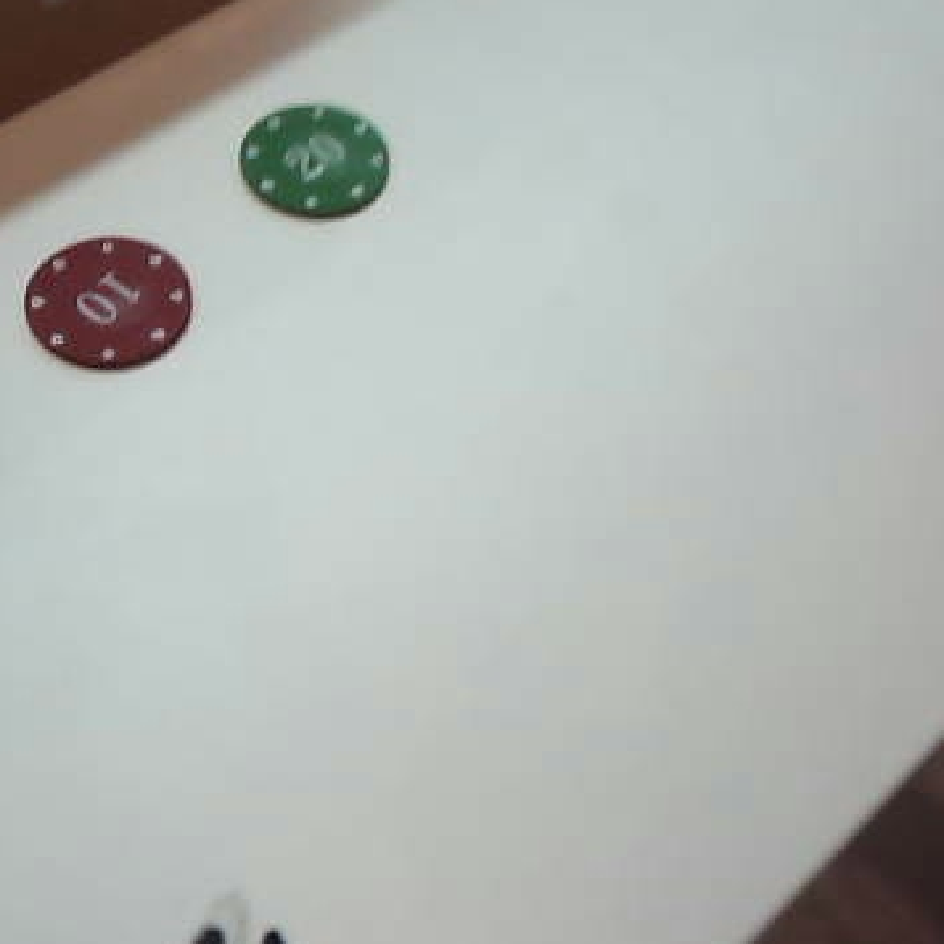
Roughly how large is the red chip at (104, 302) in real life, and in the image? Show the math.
Real size ≈ 3.8 cm
Endpoints: (25, 302), (191, 302)
Size in pixels = 191 - 25 = 166 px
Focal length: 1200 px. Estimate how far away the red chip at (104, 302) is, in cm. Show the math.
Depth = focal length · real size / size in pixels = 1200 · 3.8 / 166 = 27.5 cm
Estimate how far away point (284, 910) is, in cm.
21.2
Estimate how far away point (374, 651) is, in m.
0.24
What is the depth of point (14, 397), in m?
0.27
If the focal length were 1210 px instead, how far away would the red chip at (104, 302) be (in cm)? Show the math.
Depth = focal length · real size / size in pixels = 1210 · 3.8 / 166 = 27.7 cm
